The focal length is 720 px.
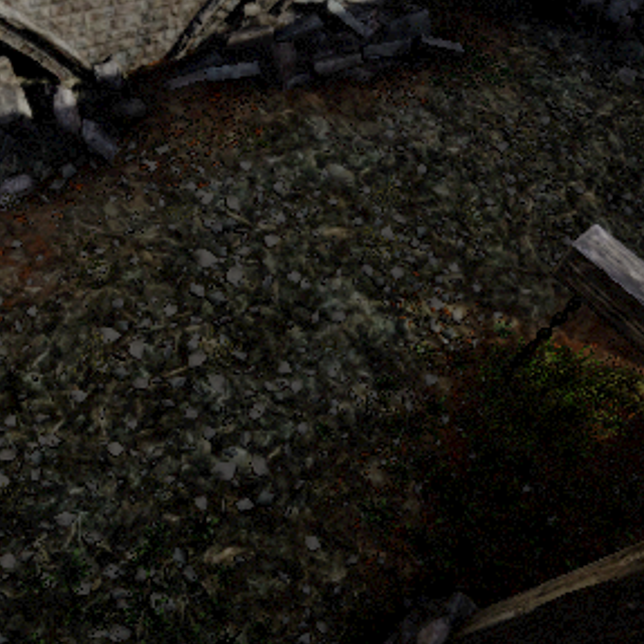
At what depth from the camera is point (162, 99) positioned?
902 centimetres

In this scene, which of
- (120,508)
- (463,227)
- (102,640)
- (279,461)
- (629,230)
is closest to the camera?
(102,640)

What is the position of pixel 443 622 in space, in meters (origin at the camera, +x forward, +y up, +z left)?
(5.41, -2.29, -0.92)

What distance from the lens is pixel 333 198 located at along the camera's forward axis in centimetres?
874

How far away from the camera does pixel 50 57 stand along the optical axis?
8.33 m

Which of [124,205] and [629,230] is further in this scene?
[629,230]

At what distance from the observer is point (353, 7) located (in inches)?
393

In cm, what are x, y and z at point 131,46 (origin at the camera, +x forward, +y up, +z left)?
(894, 340, 236)

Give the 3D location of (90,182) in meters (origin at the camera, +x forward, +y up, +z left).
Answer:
(8.21, 1.58, 2.65)

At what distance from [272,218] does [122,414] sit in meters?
2.92

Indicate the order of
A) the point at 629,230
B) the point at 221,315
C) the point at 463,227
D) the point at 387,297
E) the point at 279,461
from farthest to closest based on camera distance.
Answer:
1. the point at 629,230
2. the point at 463,227
3. the point at 387,297
4. the point at 221,315
5. the point at 279,461

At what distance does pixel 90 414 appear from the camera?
6.87 meters

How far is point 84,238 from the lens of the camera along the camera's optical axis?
782cm

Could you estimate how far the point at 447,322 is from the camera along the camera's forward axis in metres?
8.13

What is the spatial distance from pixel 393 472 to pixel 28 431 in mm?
3558

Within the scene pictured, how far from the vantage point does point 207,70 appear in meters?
9.16

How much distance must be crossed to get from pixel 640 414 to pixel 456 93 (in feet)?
16.0

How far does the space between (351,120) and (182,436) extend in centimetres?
483

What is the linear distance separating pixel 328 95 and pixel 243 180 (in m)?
1.92

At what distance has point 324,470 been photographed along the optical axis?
23.2 ft

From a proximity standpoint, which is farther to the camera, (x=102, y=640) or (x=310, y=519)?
(x=310, y=519)

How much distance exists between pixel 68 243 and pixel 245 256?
1929 millimetres
